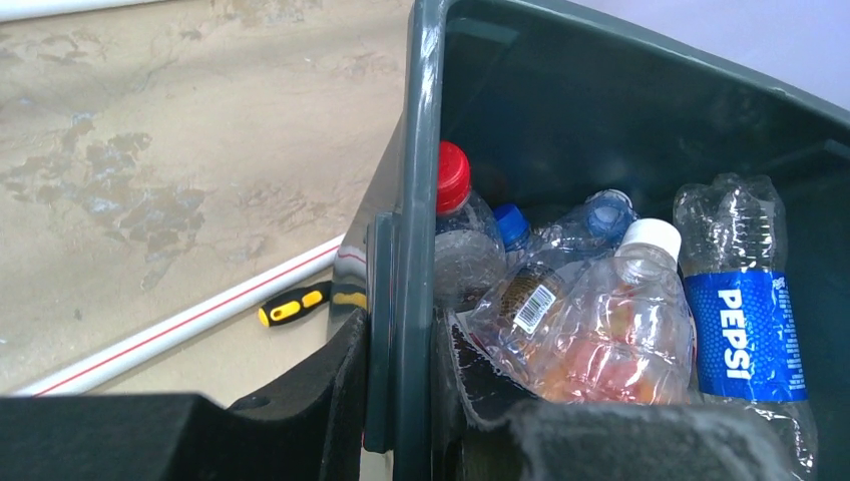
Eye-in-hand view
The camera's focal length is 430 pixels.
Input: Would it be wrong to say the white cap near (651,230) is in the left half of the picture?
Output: yes
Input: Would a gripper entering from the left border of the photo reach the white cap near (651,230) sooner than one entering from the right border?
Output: no
